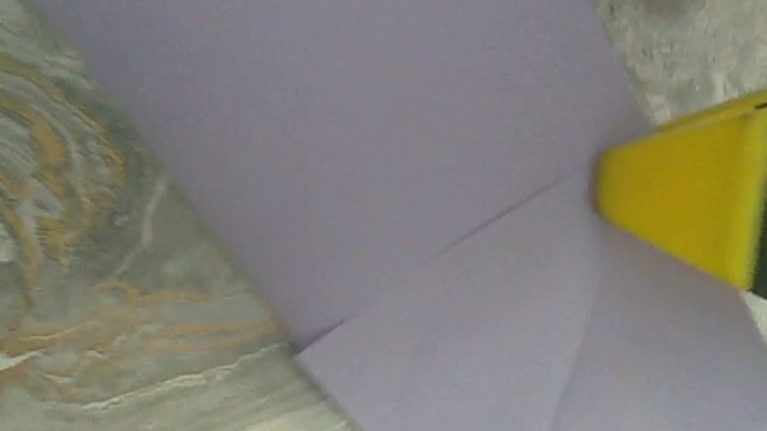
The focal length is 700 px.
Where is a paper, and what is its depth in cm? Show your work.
Location: (347, 31)
Endpoints: (251, 276), (626, 82)
Apparent span = sqrt((626 - 251)^2 + (276 - 82)^2) = 422 px
Actual span: about 10.1 cm
Depth = focal length * actual span / apparent span = 700 * 10.1 / 422 = 16.8 cm
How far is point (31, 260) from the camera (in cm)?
14.0
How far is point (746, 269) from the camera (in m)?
0.133
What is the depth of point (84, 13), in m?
0.147
